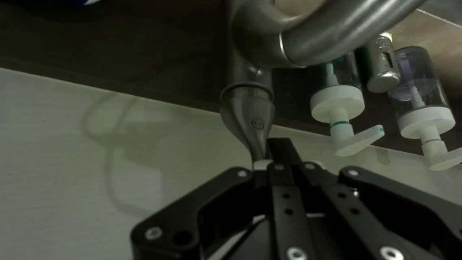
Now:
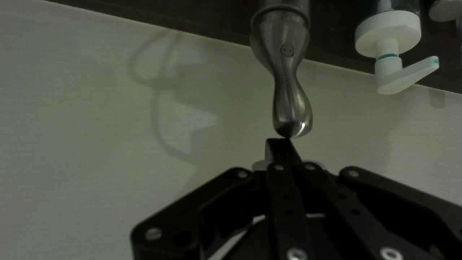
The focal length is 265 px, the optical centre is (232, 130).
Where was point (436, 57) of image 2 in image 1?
[380, 126]
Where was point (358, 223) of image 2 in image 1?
on the gripper
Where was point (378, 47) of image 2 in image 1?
[331, 115]
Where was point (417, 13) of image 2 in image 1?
[359, 87]
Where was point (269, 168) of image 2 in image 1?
on the gripper
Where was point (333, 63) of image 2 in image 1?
[292, 126]
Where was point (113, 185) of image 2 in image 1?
out of view
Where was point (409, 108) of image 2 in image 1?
[361, 166]
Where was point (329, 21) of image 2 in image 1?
[286, 90]
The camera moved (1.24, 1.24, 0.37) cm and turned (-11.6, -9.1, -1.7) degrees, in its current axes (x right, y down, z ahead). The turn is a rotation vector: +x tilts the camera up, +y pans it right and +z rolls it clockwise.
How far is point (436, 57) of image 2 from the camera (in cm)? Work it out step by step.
Match in image 1: (380, 126)
Lens distortion: small
Without the rotation = (380, 126) rotated by (11.6, 9.1, 1.7) degrees = (447, 73)
Shift in y = 73 - 57 = 16 px
Pixels from centre = 73 - 130 = -57 px
Depth = (focal length × move down - pixels from centre × move ahead) / shift = (265 × 1.24 - (-57) × 0.37) / 16 = (328.6 - (-21.09)) / 16 = 349.69 / 16 = 21.9 cm
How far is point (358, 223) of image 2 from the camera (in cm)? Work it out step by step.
Match in image 1: it moves with the camera, so can't triangulate
Depth by eye ≈ 8.2 cm
